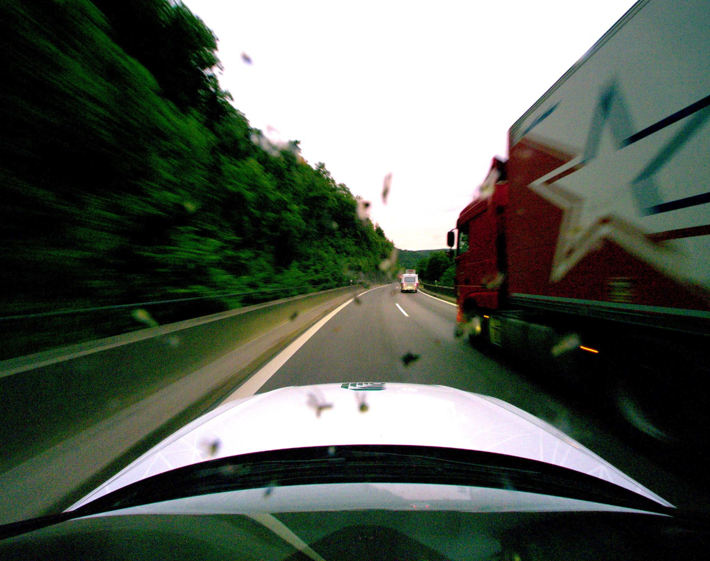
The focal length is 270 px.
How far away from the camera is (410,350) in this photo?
599 centimetres

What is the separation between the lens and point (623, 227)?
2459 mm

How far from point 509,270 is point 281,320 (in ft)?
21.2

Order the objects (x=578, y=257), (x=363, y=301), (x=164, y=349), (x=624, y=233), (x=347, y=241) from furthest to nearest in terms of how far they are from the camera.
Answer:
(x=347, y=241)
(x=363, y=301)
(x=164, y=349)
(x=578, y=257)
(x=624, y=233)

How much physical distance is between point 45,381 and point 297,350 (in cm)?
404

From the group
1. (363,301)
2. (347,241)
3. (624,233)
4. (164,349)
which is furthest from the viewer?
(347,241)

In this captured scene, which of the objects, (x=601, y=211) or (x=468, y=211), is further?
(x=468, y=211)

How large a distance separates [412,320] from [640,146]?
8644 mm

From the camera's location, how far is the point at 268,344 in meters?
5.89

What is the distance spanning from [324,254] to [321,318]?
2719cm

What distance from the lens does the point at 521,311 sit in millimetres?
4398

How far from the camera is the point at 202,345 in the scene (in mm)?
4452

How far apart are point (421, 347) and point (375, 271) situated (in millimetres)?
57474

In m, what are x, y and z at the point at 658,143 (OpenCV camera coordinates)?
(2.46, -1.10, 2.16)

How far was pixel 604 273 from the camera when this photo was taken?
2.65m

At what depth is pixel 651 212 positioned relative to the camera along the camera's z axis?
87.9 inches

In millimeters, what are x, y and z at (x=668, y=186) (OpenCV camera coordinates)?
(2460, -728, 2094)

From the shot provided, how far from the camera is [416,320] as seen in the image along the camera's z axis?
34.6 feet

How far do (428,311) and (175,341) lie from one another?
11500 millimetres

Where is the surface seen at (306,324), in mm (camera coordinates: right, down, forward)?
(-1591, 1401, 8867)

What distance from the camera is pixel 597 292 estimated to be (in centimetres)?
275

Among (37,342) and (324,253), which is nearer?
(37,342)

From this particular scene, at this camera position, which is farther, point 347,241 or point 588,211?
point 347,241
